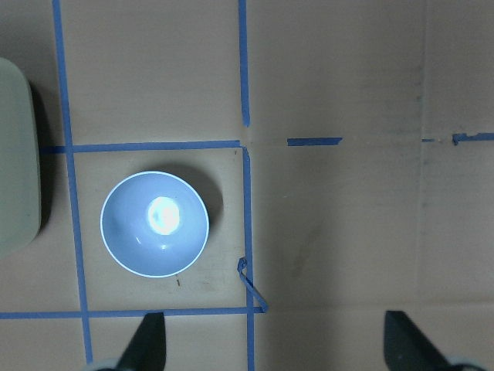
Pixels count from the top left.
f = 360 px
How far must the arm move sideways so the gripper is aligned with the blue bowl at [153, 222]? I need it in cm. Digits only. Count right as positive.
-14.7

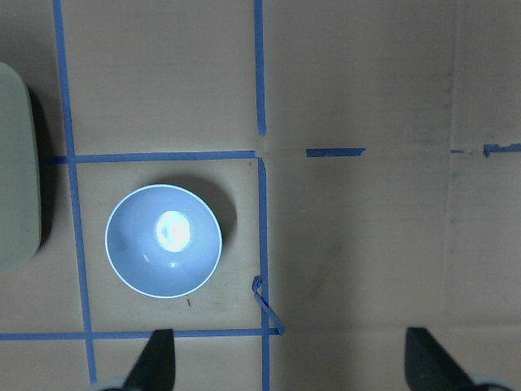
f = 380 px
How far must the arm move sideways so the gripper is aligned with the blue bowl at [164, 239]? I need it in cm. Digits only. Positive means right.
-14.1

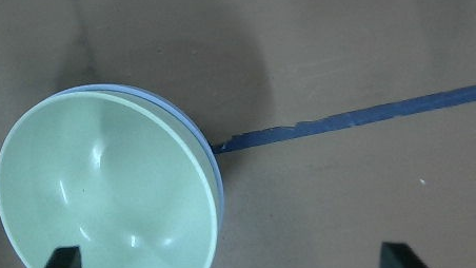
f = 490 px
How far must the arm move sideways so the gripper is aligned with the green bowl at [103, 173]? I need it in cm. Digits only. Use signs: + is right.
-7.3

